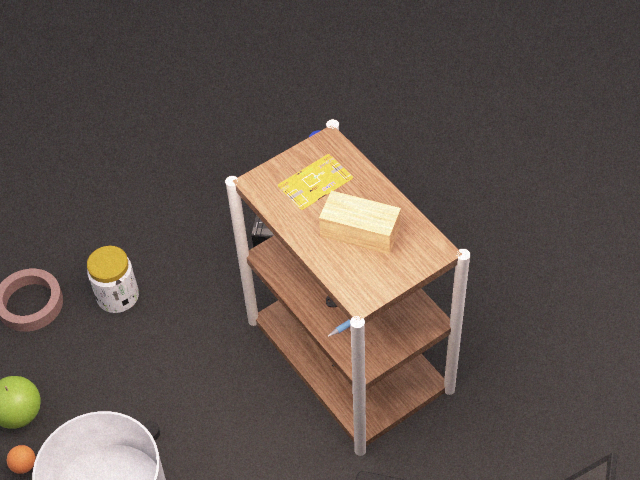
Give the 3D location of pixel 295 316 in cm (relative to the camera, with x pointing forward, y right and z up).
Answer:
(158.8, -3.4, -10.5)

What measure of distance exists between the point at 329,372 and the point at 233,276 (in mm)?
243

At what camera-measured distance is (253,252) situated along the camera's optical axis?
1.650m

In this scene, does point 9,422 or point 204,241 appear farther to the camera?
point 204,241

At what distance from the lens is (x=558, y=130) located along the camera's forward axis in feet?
6.571

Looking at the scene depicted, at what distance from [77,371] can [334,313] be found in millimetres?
433

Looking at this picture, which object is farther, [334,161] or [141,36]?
[141,36]

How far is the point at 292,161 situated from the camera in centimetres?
153.5

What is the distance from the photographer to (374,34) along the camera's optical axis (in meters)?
2.163

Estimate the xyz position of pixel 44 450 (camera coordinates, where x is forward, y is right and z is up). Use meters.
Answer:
(1.576, -0.376, -0.287)

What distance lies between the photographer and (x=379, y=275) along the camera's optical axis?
4.658 ft

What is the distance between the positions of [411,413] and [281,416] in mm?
190

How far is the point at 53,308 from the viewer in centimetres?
179.3

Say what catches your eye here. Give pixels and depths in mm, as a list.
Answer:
- card (315, 181): 1512 mm
- jar (112, 279): 1739 mm

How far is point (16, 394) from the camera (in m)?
1.652

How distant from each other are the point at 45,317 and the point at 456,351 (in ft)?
2.107

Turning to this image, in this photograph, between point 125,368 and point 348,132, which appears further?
point 348,132

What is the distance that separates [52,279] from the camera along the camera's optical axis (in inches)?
71.85
